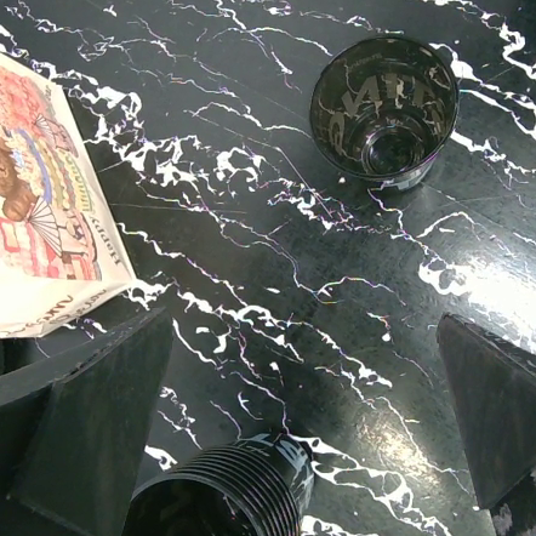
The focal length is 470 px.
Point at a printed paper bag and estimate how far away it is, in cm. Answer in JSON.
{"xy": [23, 254], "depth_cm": 29.9}
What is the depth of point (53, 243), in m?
0.329
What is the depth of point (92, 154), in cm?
43.2
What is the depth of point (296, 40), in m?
0.394
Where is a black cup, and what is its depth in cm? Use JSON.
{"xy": [385, 104], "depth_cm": 35.2}
